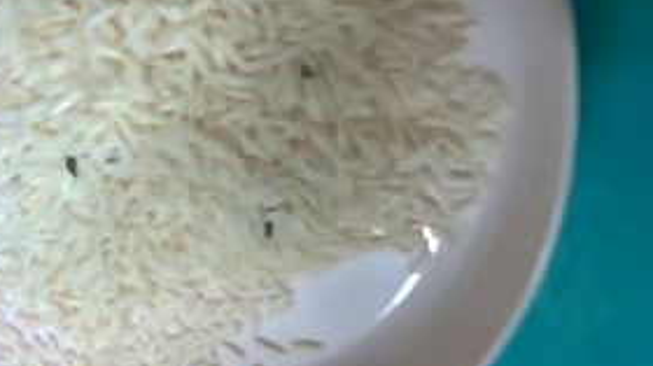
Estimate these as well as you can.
From this vantage point, how far off is the surface at 647,269 in centimeters? Leave out the unit. Answer: 14.0
Which is further off, the surface at 106,360 or the surface at 353,155? Answer: surface at 106,360
Based on this photo, what's the distance between the surface at 640,236 and the surface at 353,155 in centimeters? Leave out the unit. Answer: 5.7
Which one is deeper in the image, the surface at 500,292 or the surface at 122,250? Answer: surface at 122,250
Quick one: depth of the surface at 605,87 in centimeters? Leave out the unit. Answer: 12.6
Estimate depth: the surface at 640,236. Answer in centimeters. Leave out the unit. Answer: 13.7
